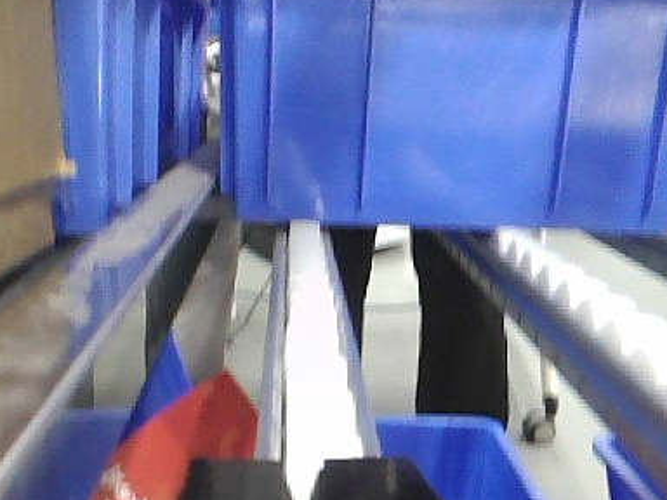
i need the depth for the spot at (546, 70)
=> 59.5 centimeters
i need the depth for the spot at (369, 183)
=> 61.2 centimeters
i need the depth for the spot at (581, 191)
=> 62.0 centimeters
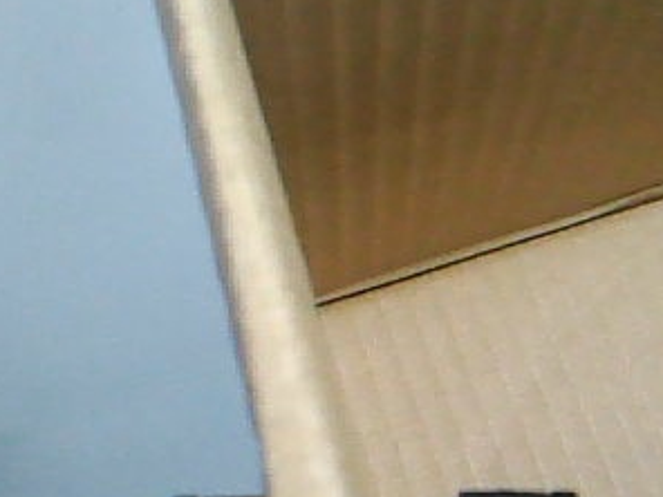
i need the depth for the spot at (576, 366)
=> 30.3 centimeters
i need the depth for the spot at (540, 1)
=> 22.8 centimeters
i need the depth for the spot at (655, 406)
=> 29.8 centimeters
